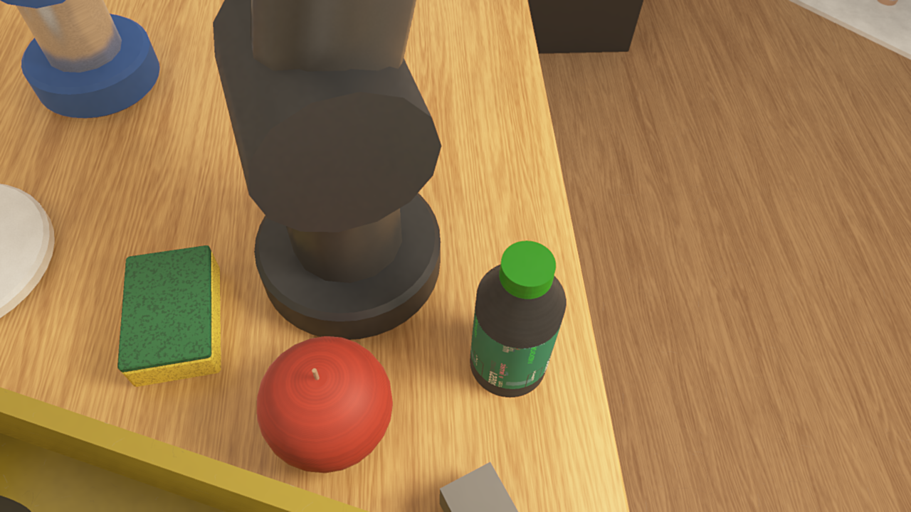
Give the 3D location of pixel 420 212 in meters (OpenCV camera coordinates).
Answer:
(-0.025, -0.032, 0.498)

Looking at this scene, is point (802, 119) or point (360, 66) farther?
point (802, 119)

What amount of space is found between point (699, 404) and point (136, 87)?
94.3cm

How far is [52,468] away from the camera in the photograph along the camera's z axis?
1.376 ft

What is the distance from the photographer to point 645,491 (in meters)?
1.04

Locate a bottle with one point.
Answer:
(517,321)

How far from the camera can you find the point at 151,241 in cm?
52.0

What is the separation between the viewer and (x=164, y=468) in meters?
0.35

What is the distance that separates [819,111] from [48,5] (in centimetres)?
150.5

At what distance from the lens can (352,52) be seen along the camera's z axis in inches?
12.20

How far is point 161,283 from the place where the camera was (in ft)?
1.52

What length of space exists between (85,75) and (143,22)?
0.12m

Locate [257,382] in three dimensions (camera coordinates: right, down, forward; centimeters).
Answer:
(-13.3, 8.5, 45.8)

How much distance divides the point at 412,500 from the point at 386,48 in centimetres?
26.6

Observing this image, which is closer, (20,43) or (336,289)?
(336,289)

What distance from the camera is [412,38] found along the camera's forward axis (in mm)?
661

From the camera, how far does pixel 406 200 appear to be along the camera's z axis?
1.259 feet

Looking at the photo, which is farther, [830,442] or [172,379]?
[830,442]
